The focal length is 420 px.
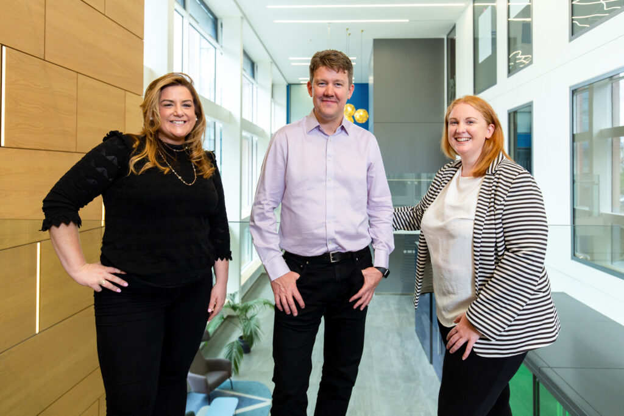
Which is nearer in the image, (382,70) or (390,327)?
(390,327)

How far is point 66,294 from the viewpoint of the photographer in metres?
1.88

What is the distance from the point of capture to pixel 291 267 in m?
1.56

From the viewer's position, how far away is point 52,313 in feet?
6.01

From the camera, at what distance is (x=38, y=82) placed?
1800 millimetres

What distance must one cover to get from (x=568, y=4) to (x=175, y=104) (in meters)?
4.58

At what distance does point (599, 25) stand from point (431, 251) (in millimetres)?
3742

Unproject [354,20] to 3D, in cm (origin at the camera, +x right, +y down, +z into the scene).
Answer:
(84, -366, 821)

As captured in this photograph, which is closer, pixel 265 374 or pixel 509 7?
pixel 265 374

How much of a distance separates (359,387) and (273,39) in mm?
8923

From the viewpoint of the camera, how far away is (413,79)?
8.95 m

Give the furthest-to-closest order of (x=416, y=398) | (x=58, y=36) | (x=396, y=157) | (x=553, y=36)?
1. (x=396, y=157)
2. (x=553, y=36)
3. (x=416, y=398)
4. (x=58, y=36)

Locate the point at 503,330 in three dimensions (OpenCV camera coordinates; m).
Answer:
(0.56, 0.36, 1.24)

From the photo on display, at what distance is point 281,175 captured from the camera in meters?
1.58

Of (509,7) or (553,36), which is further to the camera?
(509,7)

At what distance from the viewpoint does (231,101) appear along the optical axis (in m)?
7.93

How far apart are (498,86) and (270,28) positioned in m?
4.92

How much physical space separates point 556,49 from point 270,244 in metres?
4.57

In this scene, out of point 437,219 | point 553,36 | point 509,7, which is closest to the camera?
point 437,219

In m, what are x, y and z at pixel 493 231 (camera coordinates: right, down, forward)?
(0.54, 0.07, 1.25)

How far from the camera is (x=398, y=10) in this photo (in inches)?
299

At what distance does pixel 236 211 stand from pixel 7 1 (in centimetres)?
653

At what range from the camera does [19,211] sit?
1736 mm
